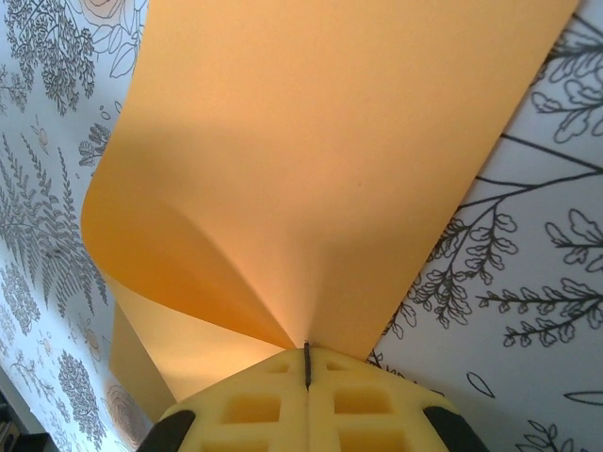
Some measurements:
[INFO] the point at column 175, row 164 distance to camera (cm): 10.8
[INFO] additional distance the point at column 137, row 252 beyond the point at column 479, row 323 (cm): 6.4
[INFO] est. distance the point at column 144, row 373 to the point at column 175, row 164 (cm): 10.0
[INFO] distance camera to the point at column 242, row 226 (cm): 9.8
